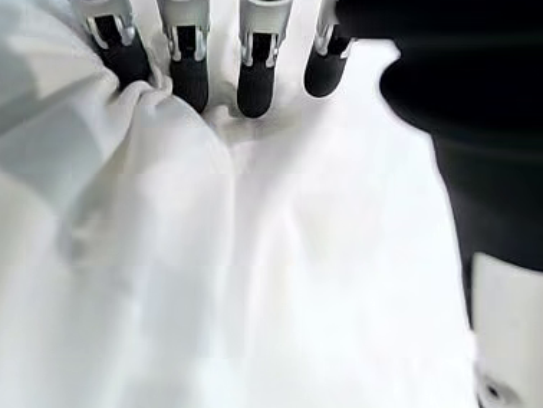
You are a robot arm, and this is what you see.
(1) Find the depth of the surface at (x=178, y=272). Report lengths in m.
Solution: About 0.130 metres.
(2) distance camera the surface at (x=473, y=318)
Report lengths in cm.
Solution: About 7.8 centimetres.
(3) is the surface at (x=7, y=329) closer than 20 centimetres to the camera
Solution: Yep.
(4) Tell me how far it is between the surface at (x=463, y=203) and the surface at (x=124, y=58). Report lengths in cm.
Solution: About 11.3 centimetres.
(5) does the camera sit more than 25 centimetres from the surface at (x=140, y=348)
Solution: Nope.
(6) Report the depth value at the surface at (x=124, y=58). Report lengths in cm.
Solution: About 13.8 centimetres.
